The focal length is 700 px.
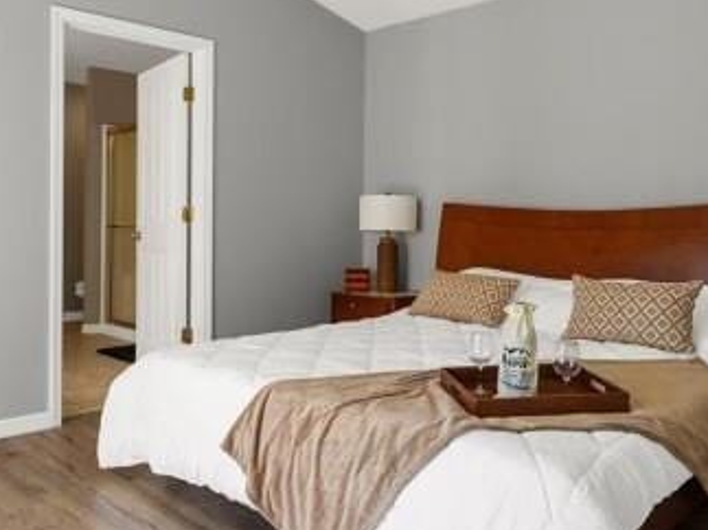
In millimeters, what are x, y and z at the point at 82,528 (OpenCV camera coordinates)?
(-952, 926, 2494)

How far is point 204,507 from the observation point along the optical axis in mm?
2671

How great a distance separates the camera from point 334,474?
1.99 m

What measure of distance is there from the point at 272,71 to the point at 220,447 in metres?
2.90

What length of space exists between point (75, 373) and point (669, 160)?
4.02 metres

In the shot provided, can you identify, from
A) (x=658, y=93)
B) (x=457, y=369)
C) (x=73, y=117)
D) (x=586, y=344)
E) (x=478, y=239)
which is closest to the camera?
(x=457, y=369)

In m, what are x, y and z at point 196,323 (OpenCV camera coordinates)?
(-0.97, 0.36, 4.34)

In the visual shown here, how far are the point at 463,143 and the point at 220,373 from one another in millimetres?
2611

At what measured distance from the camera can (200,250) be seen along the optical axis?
170 inches

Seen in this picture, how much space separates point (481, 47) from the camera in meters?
4.37

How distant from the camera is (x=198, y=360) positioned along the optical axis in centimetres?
267

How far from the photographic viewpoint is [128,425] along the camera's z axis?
279 centimetres

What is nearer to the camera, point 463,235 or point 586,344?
point 586,344

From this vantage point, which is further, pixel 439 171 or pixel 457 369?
pixel 439 171

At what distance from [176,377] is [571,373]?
1.42m

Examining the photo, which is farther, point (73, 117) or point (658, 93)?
point (73, 117)

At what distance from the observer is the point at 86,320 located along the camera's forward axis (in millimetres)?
6706

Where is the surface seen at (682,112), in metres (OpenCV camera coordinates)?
(1.71, -0.79, 3.56)

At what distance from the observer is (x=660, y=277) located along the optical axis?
11.5ft

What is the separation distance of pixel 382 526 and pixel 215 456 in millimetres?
760

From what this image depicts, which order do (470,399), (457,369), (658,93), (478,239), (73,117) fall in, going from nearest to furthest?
(470,399)
(457,369)
(658,93)
(478,239)
(73,117)

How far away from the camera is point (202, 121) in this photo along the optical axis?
14.0 ft

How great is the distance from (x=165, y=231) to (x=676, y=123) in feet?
10.2
